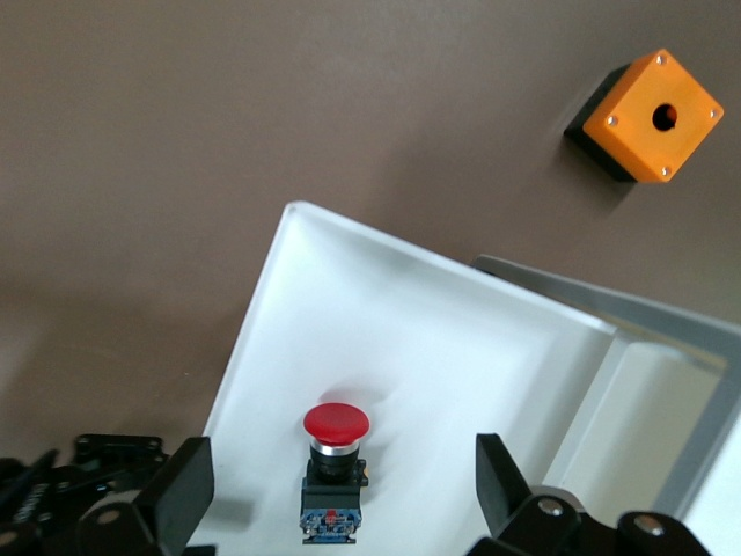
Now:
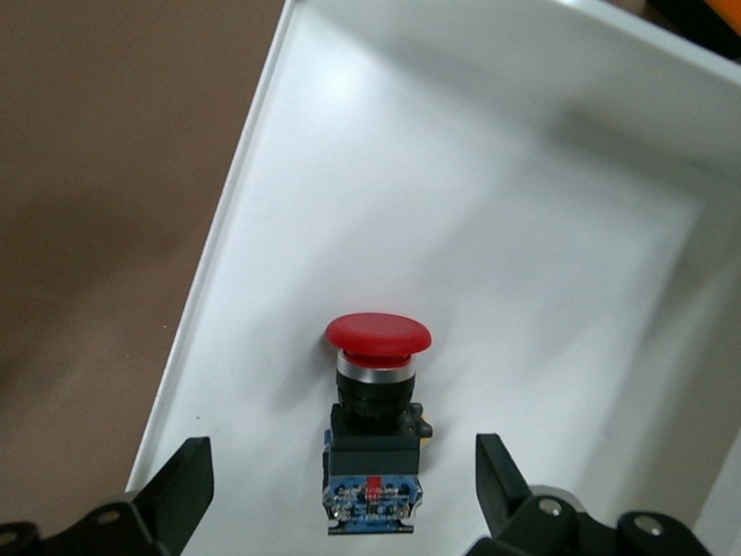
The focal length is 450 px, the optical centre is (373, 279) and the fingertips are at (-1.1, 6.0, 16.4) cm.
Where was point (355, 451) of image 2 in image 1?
[320, 494]
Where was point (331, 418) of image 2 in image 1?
[307, 470]
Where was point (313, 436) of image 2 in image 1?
[294, 479]
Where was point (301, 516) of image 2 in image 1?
[286, 529]
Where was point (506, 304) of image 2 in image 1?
[423, 397]
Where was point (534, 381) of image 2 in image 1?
[440, 447]
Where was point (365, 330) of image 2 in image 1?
[328, 424]
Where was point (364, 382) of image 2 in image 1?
[326, 455]
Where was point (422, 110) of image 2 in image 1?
[372, 279]
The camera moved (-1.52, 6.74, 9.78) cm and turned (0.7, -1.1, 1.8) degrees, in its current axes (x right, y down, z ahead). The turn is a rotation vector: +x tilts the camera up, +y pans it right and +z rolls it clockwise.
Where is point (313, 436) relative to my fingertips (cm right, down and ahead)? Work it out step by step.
Match in image 1: (294, 479)
Lens distortion: small
Corrected for the turn = (294, 479) rotated by (-0.7, 1.1, -1.8) degrees = (309, 487)
Shift in y = 487 - 436 = 51 px
Pixels from centre = 487 - 279 = 208 px
Depth = (focal length * move down - pixels from centre * move ahead) / shift = (450 * 6.74 - 208 * 9.78) / 51 = (3033 - 2034.24) / 51 = 998.76 / 51 = 19.6 cm
Right of the camera = (x - centre x) * depth / focal length = (313 - 373) * 19.6 / 450 = -2.6 cm
Down from the camera = (y - centre y) * depth / focal length = (436 - 279) * 19.6 / 450 = 6.8 cm
Offset = (right, down, depth) - fingertips = (-2.6, 6.8, 19.6) - (-1.1, 6.0, 16.4) = (-1.5, 0.8, 3.2) cm
Would closing now pinch that exact spot? no
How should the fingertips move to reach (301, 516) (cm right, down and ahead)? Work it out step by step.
Match in image 1: (286, 529)
Lens distortion: small, but the shift is too small to rely on once the turn is undone
Depth by eye ≈ 19.3 cm
Right of the camera = (x - centre x) * depth / focal length = (301 - 373) * 19.3 / 450 = -3.1 cm
Down from the camera = (y - centre y) * depth / focal length = (516 - 279) * 19.3 / 450 = 10.2 cm
Offset = (right, down, depth) - fingertips = (-3.1, 10.2, 19.3) - (-1.1, 6.0, 16.4) = (-2.0, 4.2, 2.9) cm
Would closing now pinch that exact spot? no
